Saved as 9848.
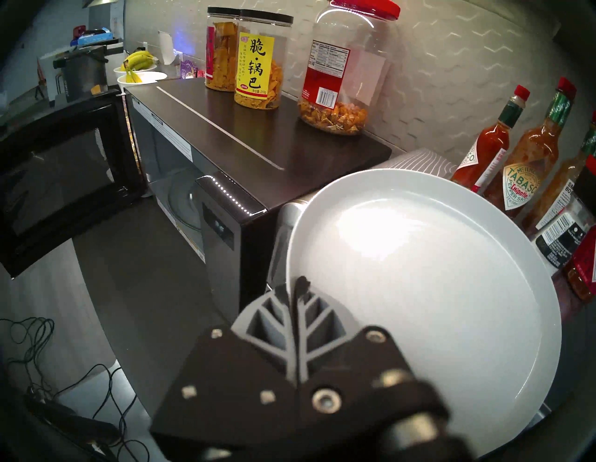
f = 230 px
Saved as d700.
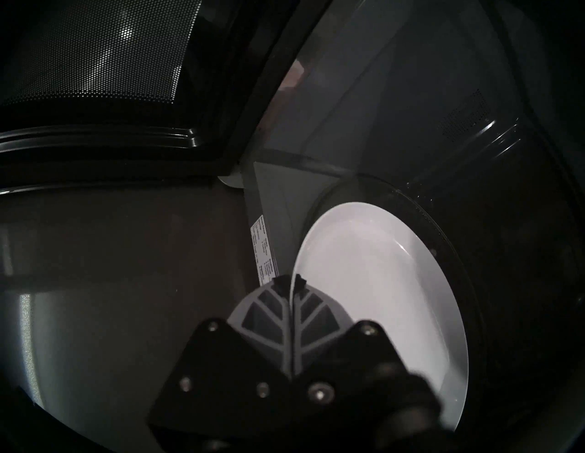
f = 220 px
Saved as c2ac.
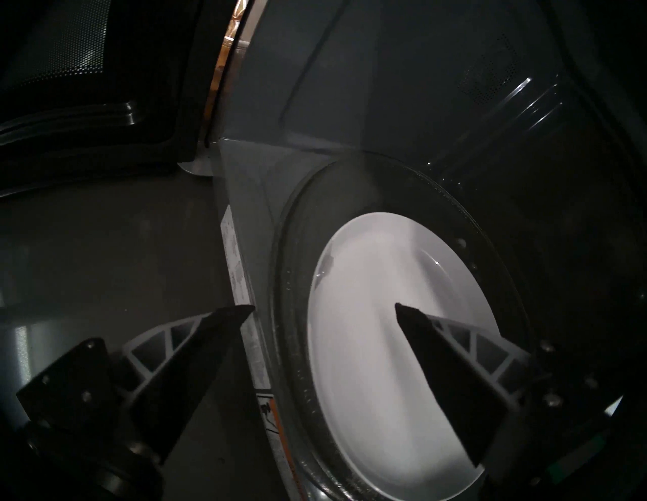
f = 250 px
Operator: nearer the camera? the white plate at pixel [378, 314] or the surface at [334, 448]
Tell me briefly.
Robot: The surface at [334, 448], it seems.
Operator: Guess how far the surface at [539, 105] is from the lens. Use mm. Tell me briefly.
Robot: 237 millimeters, roughly.
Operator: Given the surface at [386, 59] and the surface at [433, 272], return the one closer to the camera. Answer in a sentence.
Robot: The closer one is the surface at [386, 59].
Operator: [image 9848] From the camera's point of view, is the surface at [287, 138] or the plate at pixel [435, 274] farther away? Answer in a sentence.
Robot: The surface at [287, 138] is further.
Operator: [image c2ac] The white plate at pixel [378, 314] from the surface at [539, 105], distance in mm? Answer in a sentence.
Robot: The distance is about 318 millimeters.
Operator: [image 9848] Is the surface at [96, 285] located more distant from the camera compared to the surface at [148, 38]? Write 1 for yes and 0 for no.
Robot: 0
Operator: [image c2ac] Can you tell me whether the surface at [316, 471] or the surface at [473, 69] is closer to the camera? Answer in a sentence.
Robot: I'd say the surface at [316, 471].
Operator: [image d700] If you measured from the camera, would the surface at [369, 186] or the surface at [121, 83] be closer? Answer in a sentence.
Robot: The surface at [121, 83] is nearer.
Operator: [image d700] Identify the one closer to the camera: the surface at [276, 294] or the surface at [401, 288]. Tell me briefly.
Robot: The surface at [276, 294], it seems.
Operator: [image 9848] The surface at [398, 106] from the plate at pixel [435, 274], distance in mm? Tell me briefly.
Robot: ~372 millimeters
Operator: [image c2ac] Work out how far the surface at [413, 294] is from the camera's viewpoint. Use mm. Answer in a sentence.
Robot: It's about 198 millimeters away.
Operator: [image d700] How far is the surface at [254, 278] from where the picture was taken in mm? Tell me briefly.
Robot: Roughly 205 millimeters.
